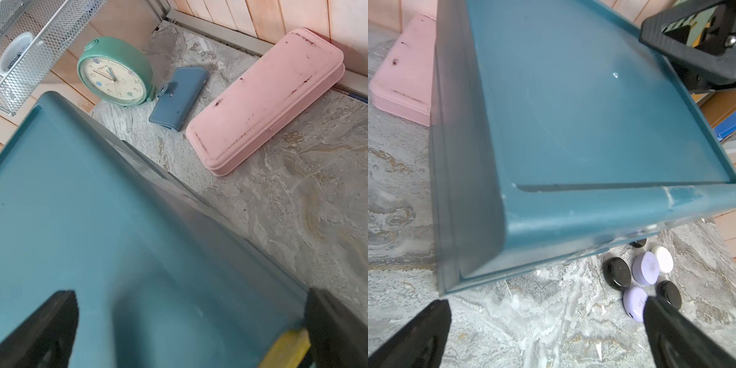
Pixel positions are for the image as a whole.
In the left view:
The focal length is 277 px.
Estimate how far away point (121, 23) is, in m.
0.60
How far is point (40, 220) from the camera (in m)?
0.14
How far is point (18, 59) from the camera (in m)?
0.44
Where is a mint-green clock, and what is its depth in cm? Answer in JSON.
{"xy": [112, 76], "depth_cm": 47.4}
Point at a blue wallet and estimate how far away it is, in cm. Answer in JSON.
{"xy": [178, 98], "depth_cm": 46.4}
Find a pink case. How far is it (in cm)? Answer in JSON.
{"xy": [267, 95], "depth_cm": 35.0}
